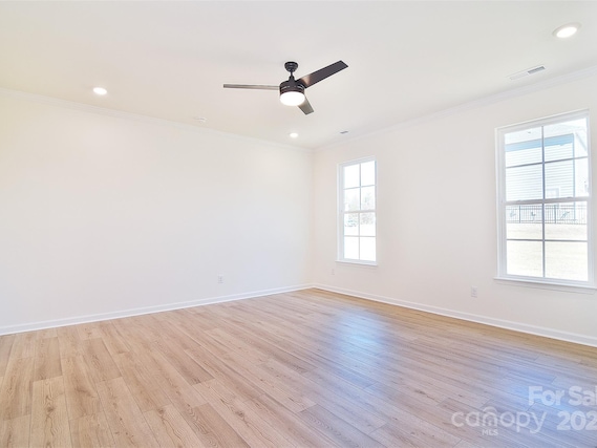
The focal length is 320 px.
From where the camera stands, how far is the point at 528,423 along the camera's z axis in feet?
6.28

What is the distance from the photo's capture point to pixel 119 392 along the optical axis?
7.57ft

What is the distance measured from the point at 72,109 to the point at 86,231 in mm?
1531

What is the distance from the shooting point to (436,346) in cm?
313

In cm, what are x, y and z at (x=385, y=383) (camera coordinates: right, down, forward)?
(67, 122, 241)

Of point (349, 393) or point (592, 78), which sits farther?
point (592, 78)

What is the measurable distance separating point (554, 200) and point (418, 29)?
7.95ft

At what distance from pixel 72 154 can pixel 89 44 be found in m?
1.79

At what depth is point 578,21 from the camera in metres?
2.44

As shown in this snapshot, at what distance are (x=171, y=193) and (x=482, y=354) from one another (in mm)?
4345

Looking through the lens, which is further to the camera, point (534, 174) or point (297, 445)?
point (534, 174)

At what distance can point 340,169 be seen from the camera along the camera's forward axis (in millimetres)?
5962

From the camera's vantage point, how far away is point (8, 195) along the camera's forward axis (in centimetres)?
363

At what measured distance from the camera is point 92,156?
4.13 m

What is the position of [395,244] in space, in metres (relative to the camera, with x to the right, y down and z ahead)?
(1.51, 0.33, 4.92)

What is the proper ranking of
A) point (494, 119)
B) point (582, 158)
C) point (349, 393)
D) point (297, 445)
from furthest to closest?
1. point (494, 119)
2. point (582, 158)
3. point (349, 393)
4. point (297, 445)

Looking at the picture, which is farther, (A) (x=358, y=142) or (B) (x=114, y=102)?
(A) (x=358, y=142)

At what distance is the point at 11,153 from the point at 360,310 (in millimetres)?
4745

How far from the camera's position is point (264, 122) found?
15.4 ft

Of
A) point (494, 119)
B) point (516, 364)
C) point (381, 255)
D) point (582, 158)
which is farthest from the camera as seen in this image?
point (381, 255)

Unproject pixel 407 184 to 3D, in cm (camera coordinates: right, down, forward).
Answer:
(166, -61, 479)

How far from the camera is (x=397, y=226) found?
4916 millimetres

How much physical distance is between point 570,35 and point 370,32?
166cm
